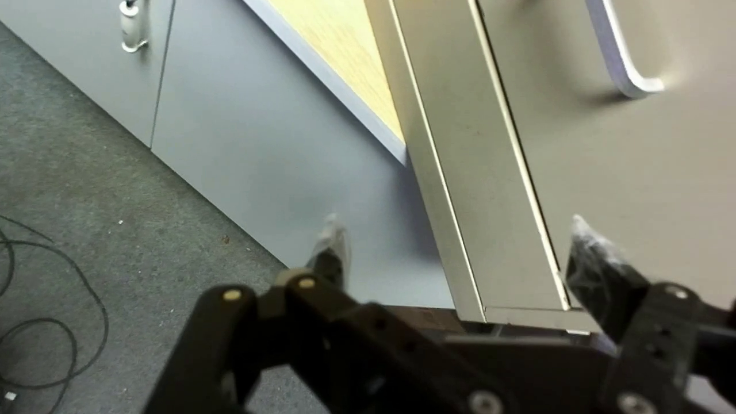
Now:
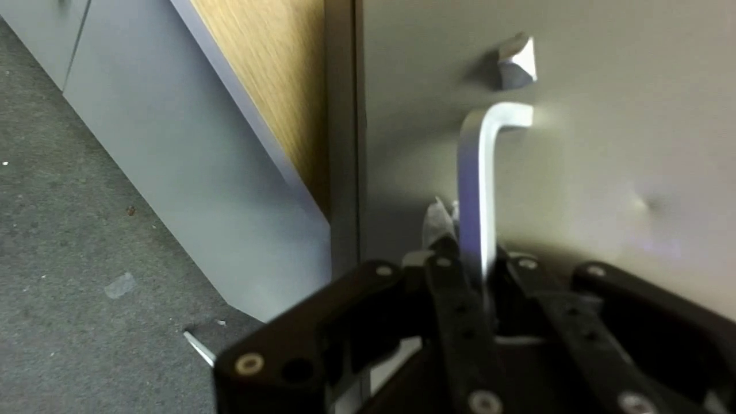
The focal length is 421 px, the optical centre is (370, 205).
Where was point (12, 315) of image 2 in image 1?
[156, 348]
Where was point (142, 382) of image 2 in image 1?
[273, 389]
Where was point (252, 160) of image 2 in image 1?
[326, 123]
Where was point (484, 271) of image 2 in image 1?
moved
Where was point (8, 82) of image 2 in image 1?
[107, 155]
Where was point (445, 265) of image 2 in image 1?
on the gripper
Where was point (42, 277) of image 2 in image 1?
[171, 311]
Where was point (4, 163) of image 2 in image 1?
[120, 222]
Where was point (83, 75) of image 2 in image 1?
[167, 120]
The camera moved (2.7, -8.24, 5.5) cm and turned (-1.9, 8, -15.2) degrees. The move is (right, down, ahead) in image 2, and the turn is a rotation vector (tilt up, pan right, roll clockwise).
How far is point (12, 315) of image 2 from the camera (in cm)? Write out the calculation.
In image 1: (156, 348)
Lens distortion: small
Corrected for the turn = (156, 348) rotated by (1.9, -8, 15.2) degrees = (47, 271)
Parallax in y = 271 - 315 = -44 px
Pixels from centre = 271 - 205 = 66 px
Depth = (focal length * move down - pixels from centre * move ahead) / parallax = (421 * (-8.24) - 66 * 5.5) / (-44) = (-3469.04 - 363) / (-44) = -3832.04 / (-44) = 87.1 cm
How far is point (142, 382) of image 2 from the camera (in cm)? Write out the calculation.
In image 1: (273, 389)
Lens distortion: small
Corrected for the turn = (273, 389) rotated by (1.9, -8, 15.2) degrees = (165, 341)
Parallax in y = 341 - 382 = -41 px
Pixels from centre = 341 - 205 = 136 px
Depth = (focal length * move down - pixels from centre * move ahead) / parallax = (421 * (-8.24) - 136 * 5.5) / (-41) = (-3469.04 - 748) / (-41) = -4217.04 / (-41) = 102.9 cm
